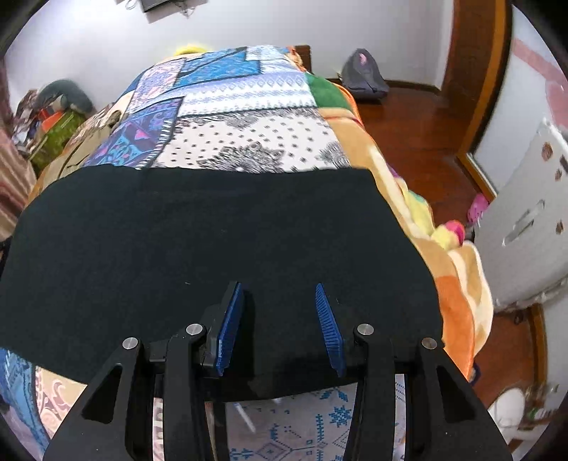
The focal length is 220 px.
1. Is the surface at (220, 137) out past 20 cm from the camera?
yes
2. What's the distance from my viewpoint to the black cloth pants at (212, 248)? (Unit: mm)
143 mm
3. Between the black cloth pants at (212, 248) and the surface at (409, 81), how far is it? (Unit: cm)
219.6 cm
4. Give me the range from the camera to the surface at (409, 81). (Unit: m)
1.330 m
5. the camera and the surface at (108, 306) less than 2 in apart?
no
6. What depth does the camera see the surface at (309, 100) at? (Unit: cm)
31.2 cm
